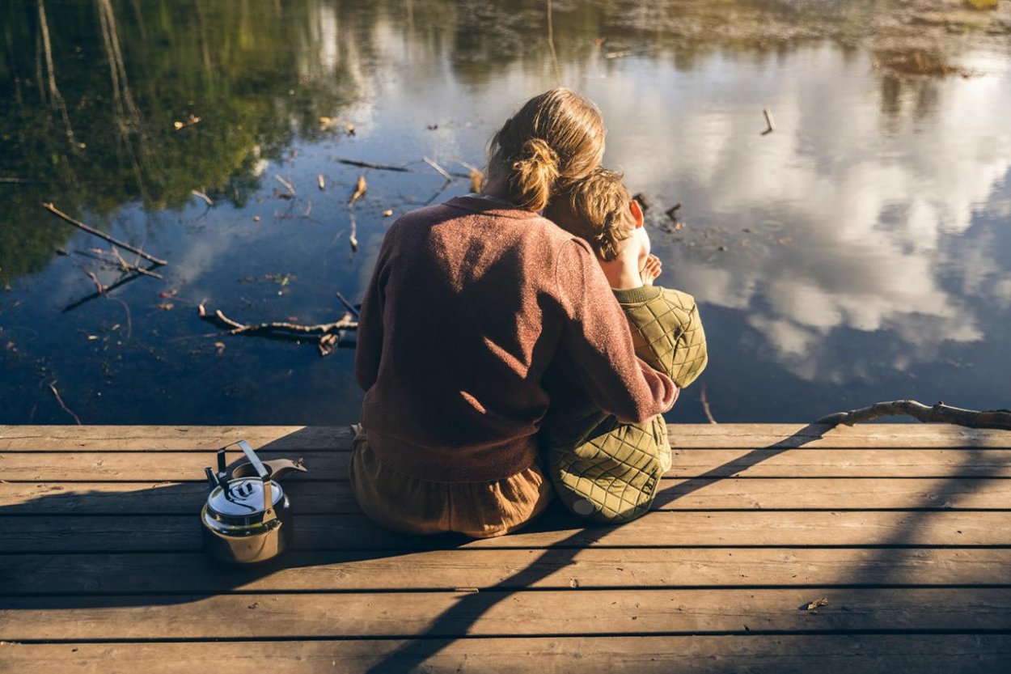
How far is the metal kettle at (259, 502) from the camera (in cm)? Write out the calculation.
Endpoints: (243, 440), (243, 564)
True span ≈ 29.2 cm
Span in the image = 564 − 440 = 124 px
Focal length ≈ 880 px
Depth = focal length × true span ÷ span in the image = 880 × 29.2 ÷ 124 = 207.2 cm
